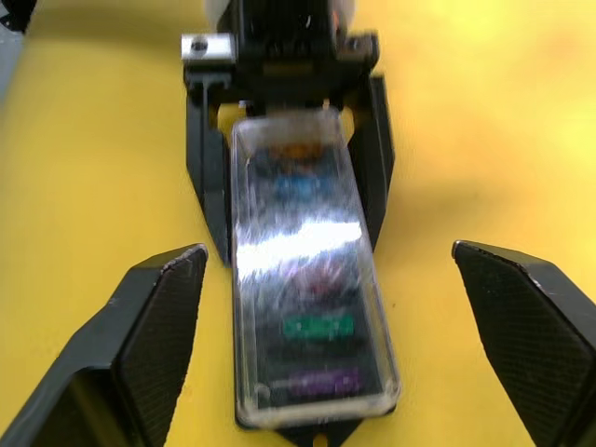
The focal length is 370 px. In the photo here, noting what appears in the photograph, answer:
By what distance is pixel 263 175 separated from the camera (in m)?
0.126

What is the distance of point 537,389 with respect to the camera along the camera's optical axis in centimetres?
6.8

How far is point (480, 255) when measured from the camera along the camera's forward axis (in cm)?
8.8

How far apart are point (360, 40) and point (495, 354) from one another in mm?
121

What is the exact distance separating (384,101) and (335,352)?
0.335 feet

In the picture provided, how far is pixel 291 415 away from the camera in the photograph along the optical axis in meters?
0.100

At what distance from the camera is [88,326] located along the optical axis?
0.060 meters

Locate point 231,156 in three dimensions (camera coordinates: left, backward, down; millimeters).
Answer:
(24, -131, -23)

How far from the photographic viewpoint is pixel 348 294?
0.112 m

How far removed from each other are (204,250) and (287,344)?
3.6 centimetres

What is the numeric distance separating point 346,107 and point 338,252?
80 mm

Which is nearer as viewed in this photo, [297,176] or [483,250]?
[483,250]

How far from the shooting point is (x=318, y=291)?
112 mm

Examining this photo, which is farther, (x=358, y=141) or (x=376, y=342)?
(x=358, y=141)

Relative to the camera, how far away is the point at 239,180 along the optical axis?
0.415 feet

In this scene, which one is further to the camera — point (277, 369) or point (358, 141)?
point (358, 141)

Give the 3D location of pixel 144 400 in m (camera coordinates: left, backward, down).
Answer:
(0.026, -0.062, 0.030)

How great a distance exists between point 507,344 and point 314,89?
0.391ft

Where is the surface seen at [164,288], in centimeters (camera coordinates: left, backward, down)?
(2.6, -7.0, 1.3)

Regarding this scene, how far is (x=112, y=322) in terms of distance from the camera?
0.199 ft
